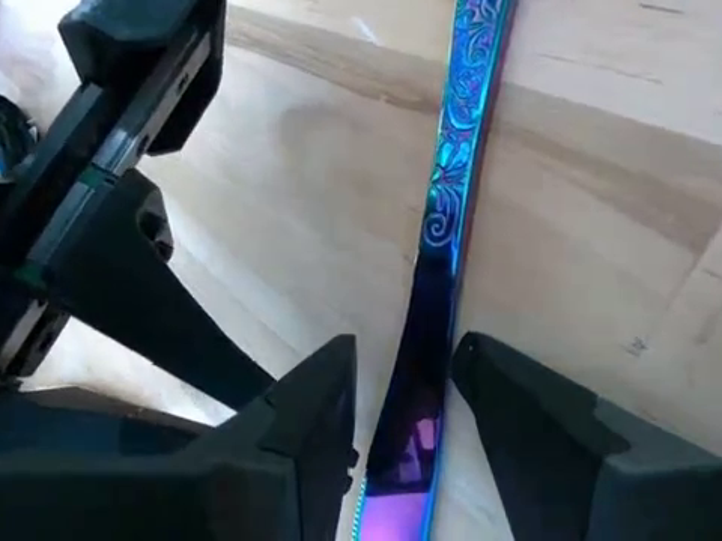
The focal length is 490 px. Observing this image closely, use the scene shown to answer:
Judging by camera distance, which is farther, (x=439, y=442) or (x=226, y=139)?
(x=226, y=139)

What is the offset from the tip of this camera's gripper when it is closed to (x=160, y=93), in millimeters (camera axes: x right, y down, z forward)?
(-63, -63, 14)

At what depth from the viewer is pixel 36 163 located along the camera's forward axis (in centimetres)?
10.2

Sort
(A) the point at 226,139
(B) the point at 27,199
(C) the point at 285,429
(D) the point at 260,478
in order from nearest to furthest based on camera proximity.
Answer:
(D) the point at 260,478 < (C) the point at 285,429 < (B) the point at 27,199 < (A) the point at 226,139

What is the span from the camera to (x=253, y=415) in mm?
67

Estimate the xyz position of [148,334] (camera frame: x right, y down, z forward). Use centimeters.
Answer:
(-4.5, 1.3, 10.4)

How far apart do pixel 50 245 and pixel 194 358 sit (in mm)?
36

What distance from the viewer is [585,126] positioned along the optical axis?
0.089 meters

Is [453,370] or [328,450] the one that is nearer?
[328,450]

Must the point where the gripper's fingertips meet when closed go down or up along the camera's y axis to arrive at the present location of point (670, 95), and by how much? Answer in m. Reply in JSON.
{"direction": "up", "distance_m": 0.048}

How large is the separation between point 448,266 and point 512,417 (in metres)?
0.035

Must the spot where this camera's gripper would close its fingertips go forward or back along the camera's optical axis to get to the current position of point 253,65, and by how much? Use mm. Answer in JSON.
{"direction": "forward", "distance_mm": 45}

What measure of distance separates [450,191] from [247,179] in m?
0.076

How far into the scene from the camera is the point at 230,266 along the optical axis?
159 millimetres

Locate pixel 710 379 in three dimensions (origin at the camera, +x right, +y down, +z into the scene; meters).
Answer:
(0.055, 0.017, 0.075)

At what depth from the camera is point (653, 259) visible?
3.19 inches

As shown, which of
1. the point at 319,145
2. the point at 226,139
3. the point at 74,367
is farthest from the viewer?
the point at 74,367

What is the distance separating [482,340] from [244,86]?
113mm

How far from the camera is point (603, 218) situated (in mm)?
86

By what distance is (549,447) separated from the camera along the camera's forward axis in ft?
0.223

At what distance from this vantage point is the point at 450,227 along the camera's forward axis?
0.341ft

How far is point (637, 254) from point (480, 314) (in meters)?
0.032

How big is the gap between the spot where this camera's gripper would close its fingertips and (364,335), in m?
0.018

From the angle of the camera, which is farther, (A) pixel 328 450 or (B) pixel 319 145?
(B) pixel 319 145

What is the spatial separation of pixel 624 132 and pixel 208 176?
0.424 feet

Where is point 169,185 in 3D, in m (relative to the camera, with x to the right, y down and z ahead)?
(-0.072, -0.032, 0.184)

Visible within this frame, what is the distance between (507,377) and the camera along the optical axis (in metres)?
0.081
